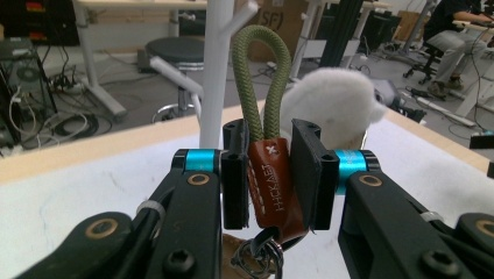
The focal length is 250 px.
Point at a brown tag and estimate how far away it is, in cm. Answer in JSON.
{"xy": [276, 206], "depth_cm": 10.0}
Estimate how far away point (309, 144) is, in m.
0.090
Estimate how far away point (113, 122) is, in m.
1.442
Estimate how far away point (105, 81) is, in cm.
180.8
